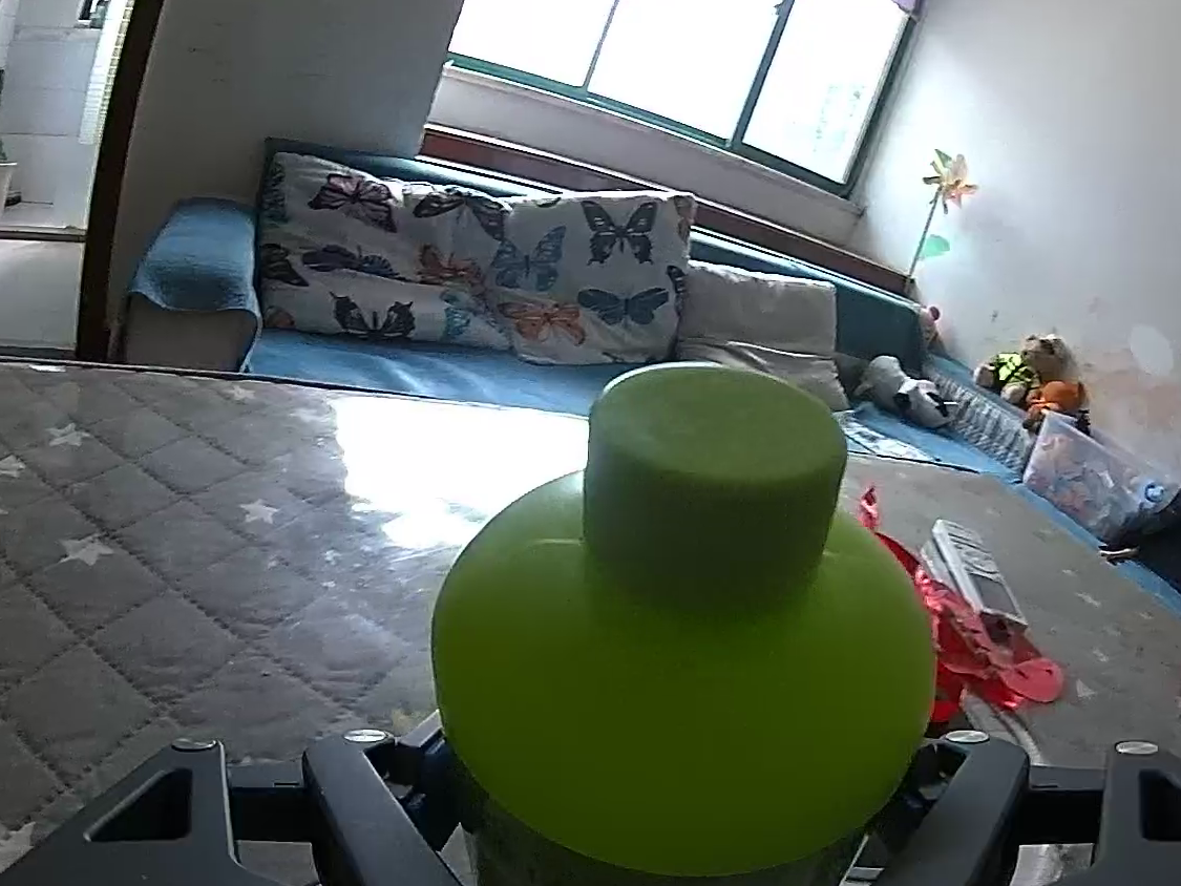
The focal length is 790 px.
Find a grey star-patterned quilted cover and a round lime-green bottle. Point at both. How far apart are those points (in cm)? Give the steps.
Grey star-patterned quilted cover: at (70, 565), depth: about 28.1 cm
Round lime-green bottle: at (682, 663), depth: about 8.6 cm
Gap in the image plane: about 27.3 cm
Depth gap = 28.1 - 8.6 = 19.5 cm
Straight-line distance = sqrt(gap in the image plane^2 + depth gap^2) = sqrt(27.3^2 + 19.5^2) = 33.5 cm
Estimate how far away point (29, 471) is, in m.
0.320
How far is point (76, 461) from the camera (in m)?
0.346
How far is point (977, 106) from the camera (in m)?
2.751
